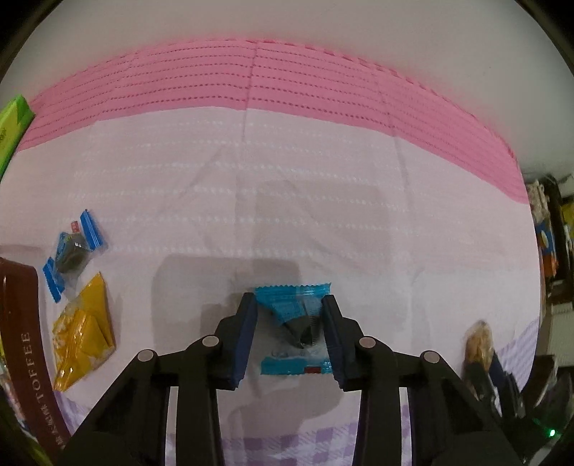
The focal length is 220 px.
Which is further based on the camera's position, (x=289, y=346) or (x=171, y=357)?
(x=289, y=346)

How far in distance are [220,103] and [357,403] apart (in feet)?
0.843

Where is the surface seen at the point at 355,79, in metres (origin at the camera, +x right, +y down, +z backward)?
(0.079, -0.190, -0.197)

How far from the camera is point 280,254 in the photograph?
13.5 cm

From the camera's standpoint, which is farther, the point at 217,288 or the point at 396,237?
the point at 396,237

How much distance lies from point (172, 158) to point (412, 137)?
231 mm

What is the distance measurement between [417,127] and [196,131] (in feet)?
0.768

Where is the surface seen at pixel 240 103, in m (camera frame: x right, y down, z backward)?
(-0.040, -0.119, -0.158)

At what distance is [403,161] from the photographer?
0.586ft

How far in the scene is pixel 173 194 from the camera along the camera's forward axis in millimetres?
130

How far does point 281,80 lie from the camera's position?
17.4 centimetres

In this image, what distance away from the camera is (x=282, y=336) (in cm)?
12.3

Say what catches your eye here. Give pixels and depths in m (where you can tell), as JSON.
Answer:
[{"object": "yellow packet", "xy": [84, 333]}, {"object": "brown toffee tin", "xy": [22, 341]}, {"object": "blue-wrapped candy", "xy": [287, 310], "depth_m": 0.115}, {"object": "pale pink tablecloth", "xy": [323, 186], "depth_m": 0.153}, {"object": "green box", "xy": [11, 125]}]

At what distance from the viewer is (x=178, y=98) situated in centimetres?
14.9

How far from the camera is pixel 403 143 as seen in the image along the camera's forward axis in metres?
0.186

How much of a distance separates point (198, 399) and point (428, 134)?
11.99 inches

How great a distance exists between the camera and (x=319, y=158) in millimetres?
158
